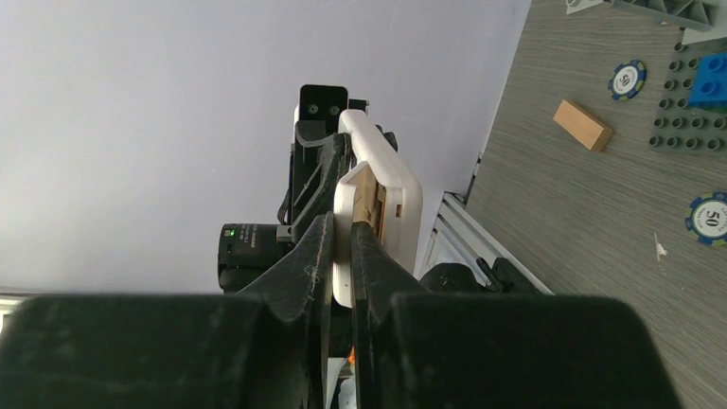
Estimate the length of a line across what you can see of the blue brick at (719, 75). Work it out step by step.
Physical size ≈ 3.5 cm
Edge pixels: (719, 53), (719, 107)
Size in the image = 107 - 53 = 54 px
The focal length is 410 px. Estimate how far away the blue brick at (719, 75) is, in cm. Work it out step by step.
Distance = focal length × physical size / size in the image = 410 × 3.5 / 54 = 26.6 cm
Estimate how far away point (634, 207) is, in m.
0.37
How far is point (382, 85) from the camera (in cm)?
66.2
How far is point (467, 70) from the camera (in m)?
0.68
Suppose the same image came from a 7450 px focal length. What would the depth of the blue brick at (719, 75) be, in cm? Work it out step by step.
Distance = focal length × physical size / size in the image = 7450 × 3.5 / 54 = 482.9 cm
